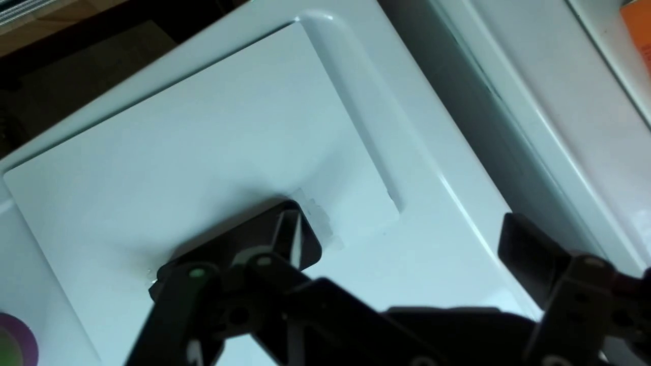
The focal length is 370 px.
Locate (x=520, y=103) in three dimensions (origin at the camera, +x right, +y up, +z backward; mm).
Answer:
(182, 76, -353)

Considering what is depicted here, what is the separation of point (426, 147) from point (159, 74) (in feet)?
0.824

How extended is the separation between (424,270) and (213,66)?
266 mm

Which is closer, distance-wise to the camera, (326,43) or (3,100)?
(326,43)

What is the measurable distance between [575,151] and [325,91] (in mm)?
237

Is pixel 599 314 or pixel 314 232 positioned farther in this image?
pixel 314 232

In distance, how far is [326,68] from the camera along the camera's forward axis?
34.0 cm

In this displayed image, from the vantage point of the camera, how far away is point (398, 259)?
342mm

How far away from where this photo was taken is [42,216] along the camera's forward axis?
336 mm

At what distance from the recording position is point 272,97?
0.335 m

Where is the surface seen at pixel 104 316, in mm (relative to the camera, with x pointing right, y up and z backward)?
(-202, -119, -337)

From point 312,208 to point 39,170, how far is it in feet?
0.810

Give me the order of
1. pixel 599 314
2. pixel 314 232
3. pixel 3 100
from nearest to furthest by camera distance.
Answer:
pixel 599 314 < pixel 314 232 < pixel 3 100

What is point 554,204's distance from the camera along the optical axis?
386 millimetres

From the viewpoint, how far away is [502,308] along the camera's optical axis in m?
0.342

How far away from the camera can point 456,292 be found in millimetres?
342

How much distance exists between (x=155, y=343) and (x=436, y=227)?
0.293m

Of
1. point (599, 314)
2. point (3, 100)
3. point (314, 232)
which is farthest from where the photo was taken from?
point (3, 100)

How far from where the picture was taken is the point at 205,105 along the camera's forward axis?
335 millimetres

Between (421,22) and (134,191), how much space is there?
13.52 inches

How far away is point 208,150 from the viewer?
1.101 ft

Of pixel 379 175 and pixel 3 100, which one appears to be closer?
pixel 379 175

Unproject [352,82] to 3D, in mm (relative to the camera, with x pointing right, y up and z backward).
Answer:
(23, 94, -340)
